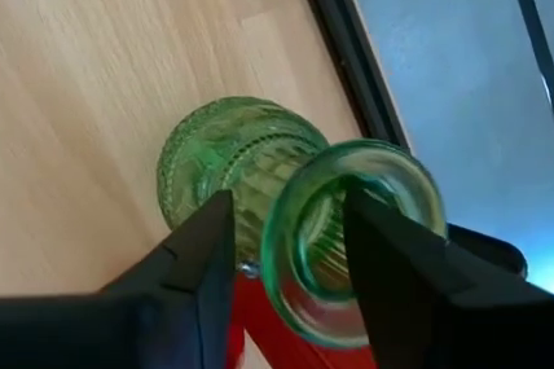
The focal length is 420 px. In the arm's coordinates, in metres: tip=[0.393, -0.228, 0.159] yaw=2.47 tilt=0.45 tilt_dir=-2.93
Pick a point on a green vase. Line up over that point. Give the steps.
Green vase: pixel (246, 148)
Spot straight below the gripper: (286, 215)
Gap right in the image: about 0.003 m
Gap up in the image: about 0.017 m
Image right, in the arm's axes = (cos(yaw), sin(yaw)) = (cos(2.47), sin(2.47)) = (-0.783, 0.622)
Image up, in the arm's axes = (-sin(yaw), cos(yaw)) = (-0.622, -0.783)
Move = gap right * image right + gap up * image up = 0.003 * (-0.783, 0.622) + 0.017 * (-0.622, -0.783) = (-0.013, -0.011) m
Target = tip + move = (0.393, -0.228) + (-0.013, -0.011) = (0.380, -0.239) m
Distance to move = sqrt((-0.013)^2 + (-0.011)^2) = 0.017 m
Lined up already (within 0.02 m)? 0.017 < 0.02, so yes
